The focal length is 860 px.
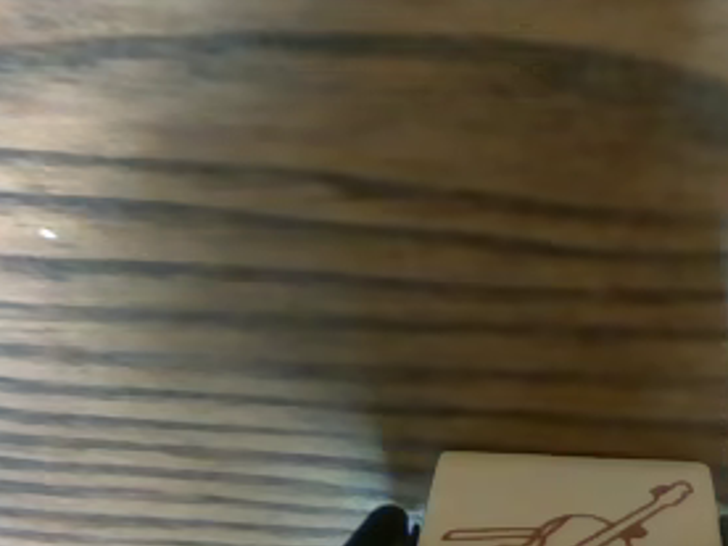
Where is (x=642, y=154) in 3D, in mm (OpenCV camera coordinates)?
(27, -11, 79)

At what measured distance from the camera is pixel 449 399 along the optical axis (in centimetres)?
9.7

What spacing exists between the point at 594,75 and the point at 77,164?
0.05m

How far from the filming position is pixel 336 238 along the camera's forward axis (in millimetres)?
91

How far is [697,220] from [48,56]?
2.56 inches

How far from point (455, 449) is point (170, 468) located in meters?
0.04

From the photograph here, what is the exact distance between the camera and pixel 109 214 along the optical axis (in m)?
0.10

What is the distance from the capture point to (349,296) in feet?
0.31

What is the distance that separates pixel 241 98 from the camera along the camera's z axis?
8.7cm

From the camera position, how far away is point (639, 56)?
7.5 centimetres

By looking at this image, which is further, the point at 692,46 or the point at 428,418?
the point at 428,418

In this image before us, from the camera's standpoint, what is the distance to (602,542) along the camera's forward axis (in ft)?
0.28

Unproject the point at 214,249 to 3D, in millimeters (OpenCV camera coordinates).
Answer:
(-15, -3, 95)

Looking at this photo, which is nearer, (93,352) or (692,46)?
(692,46)

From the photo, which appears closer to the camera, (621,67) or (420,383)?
(621,67)

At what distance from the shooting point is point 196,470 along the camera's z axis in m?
0.11

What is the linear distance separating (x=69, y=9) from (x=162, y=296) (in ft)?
0.10

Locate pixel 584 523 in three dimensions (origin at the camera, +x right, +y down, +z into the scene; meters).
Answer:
(0.023, 0.026, 0.087)

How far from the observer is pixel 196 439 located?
0.355 ft

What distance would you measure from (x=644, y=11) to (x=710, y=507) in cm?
5.1

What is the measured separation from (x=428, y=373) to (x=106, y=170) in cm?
3.9
